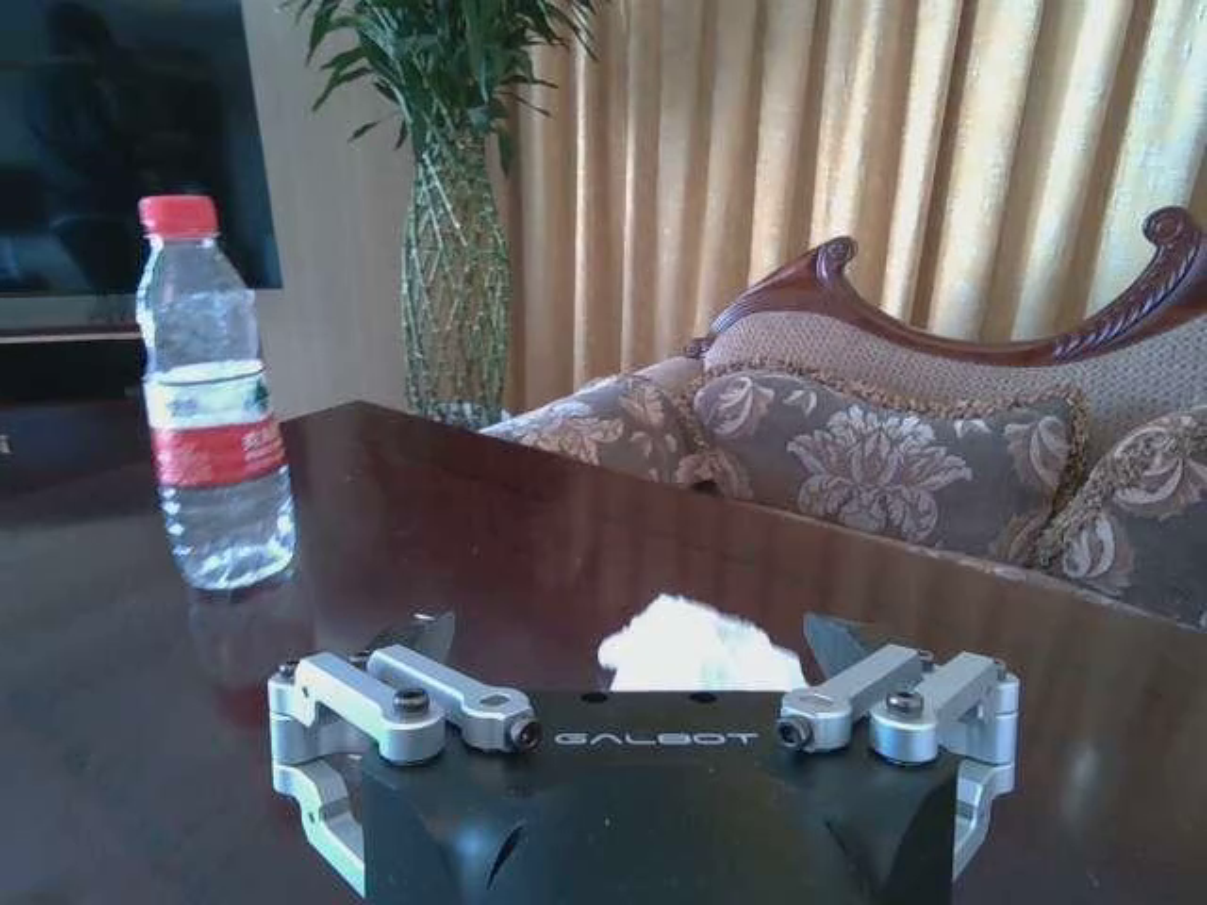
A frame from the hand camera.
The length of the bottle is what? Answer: Roughly 0.207 m.
